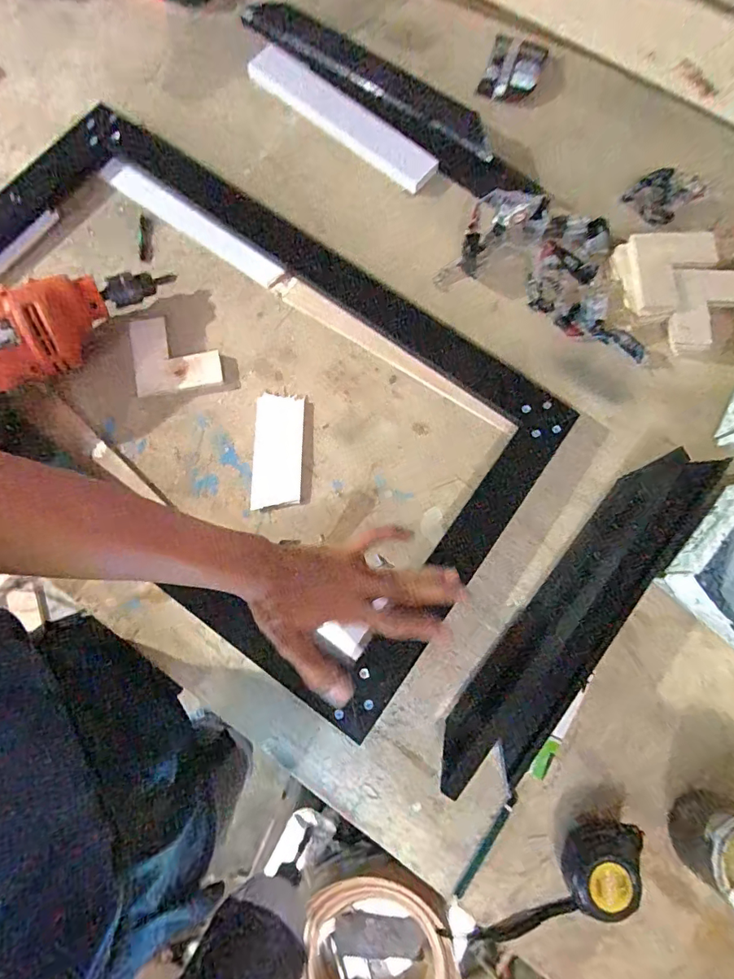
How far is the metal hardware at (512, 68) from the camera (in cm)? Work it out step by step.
Endpoints: (525, 40), (501, 101)
Actual size ≈ 8.4 cm
Size in the image = √((525 - 501)² + (101 - 40)²) = 66 px
Focal length ≈ 480 px
Depth = focal length · actual size / size in the image = 480 · 8.4 / 66 = 61.1 cm
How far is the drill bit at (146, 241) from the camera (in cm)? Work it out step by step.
Endpoints: (146, 215), (146, 263)
Actual size ≈ 5.6 cm
Size in the image = 263 - 215 = 48 px
Depth = focal length · actual size / size in the image = 480 · 5.6 / 48 = 56.0 cm
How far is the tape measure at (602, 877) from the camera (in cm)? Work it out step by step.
Endpoints: (602, 818), (602, 922)
Actual size ≈ 8.8 cm
Size in the image = 922 - 818 = 104 px
Depth = focal length · actual size / size in the image = 480 · 8.8 / 104 = 40.6 cm
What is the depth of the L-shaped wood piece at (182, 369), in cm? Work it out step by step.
Endpoints: (132, 358), (221, 359)
Actual size ≈ 9.7 cm
Size in the image = √((221 - 132)² + (359 - 358)²) = 89 px
Depth = focal length · actual size / size in the image = 480 · 9.7 / 89 = 52.3 cm
